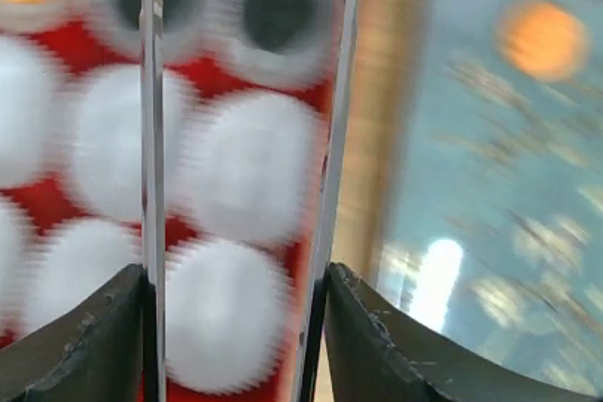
Input: If an object sitting exactly at the photo's centre swapped places with the orange cookie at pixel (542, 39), which way would the orange cookie move, left or right?
Output: left
Input: With 12 o'clock as straight ahead, which is closer to the direction of the orange cookie for a viewer at the camera looking where it looks: 9 o'clock or 3 o'clock?
Output: 3 o'clock
